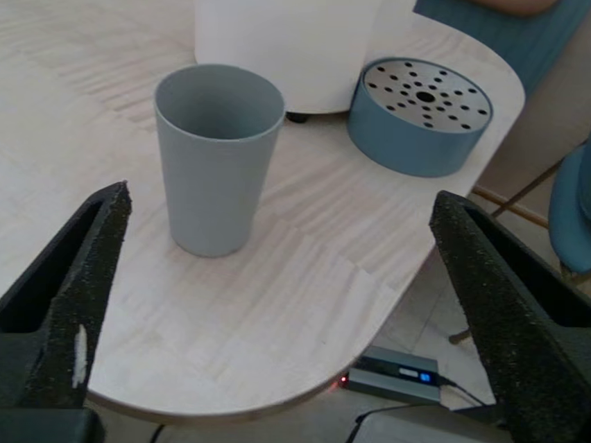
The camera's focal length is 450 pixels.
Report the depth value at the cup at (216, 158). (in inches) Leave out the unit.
10.0
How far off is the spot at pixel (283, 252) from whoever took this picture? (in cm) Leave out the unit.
34.3
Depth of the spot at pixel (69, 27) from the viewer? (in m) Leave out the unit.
0.516
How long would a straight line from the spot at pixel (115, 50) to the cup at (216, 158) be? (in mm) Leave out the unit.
333
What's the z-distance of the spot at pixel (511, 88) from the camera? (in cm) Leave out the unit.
58.7
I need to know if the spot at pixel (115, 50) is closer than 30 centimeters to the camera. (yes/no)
no
